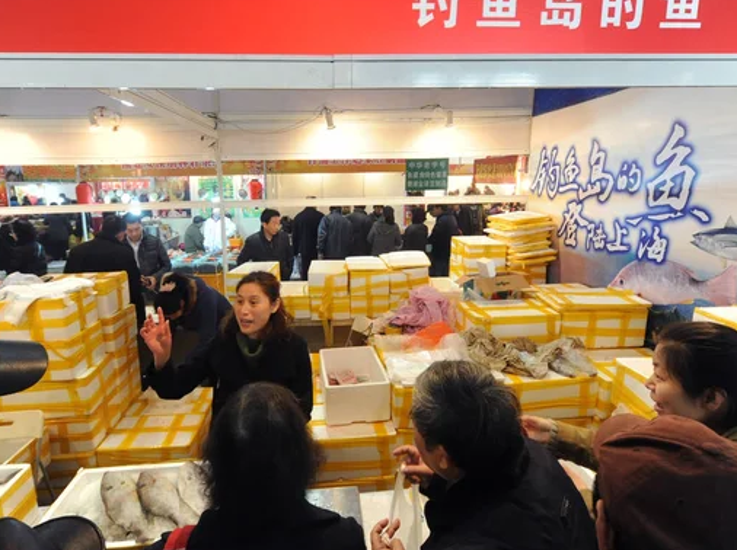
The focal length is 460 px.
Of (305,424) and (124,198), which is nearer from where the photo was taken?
(305,424)

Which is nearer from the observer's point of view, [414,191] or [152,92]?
[152,92]

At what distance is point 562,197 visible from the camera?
5.44 metres

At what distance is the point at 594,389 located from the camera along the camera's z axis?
2.77 m

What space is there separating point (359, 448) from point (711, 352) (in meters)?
1.75

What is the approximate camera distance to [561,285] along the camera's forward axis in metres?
4.18

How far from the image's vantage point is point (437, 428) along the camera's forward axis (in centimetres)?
112

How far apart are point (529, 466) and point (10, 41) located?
1622 millimetres

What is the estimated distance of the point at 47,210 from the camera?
6097mm

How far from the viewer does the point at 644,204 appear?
397 centimetres

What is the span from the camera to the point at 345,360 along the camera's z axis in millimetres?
3218

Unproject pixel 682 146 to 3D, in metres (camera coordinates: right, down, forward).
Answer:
(2.33, -0.96, 3.58)

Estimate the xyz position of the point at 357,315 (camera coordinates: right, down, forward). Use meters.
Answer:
(-0.12, 0.41, 4.74)

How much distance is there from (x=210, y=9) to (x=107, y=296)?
2.23 m

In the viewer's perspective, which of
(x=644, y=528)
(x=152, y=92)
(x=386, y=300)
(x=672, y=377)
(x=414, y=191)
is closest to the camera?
(x=644, y=528)

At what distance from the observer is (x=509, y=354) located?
9.54 feet

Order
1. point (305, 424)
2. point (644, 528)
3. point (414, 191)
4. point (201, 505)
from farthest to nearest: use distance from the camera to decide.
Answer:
point (414, 191)
point (201, 505)
point (305, 424)
point (644, 528)

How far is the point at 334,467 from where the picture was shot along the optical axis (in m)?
2.56

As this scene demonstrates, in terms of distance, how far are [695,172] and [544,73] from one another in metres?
2.88

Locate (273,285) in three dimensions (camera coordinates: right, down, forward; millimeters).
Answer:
(-467, 54, 2244)

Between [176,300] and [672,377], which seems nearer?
[672,377]

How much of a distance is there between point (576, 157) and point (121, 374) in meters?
4.84

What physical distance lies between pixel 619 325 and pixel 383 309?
7.13ft
